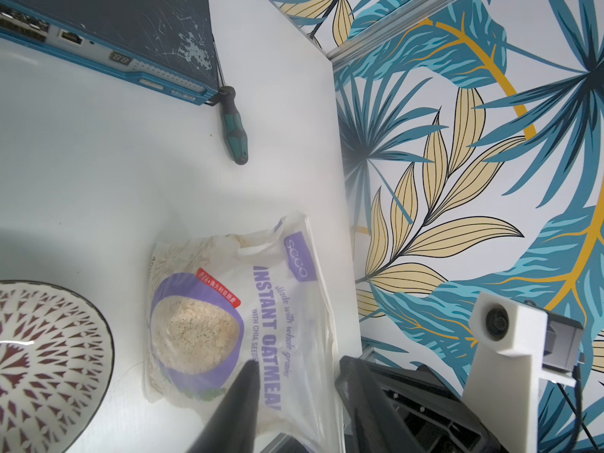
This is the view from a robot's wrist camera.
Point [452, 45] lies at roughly 0.54 meters from the camera.
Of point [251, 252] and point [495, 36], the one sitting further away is point [495, 36].
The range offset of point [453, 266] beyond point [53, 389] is 0.36 meters.
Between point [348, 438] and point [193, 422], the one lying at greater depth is point [193, 422].
